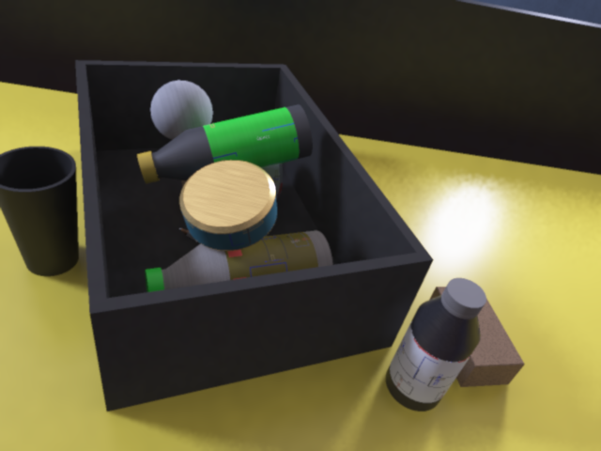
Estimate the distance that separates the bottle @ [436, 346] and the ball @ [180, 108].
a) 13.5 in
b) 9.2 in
a) 13.5 in
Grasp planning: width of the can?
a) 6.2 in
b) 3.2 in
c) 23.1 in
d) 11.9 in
b) 3.2 in
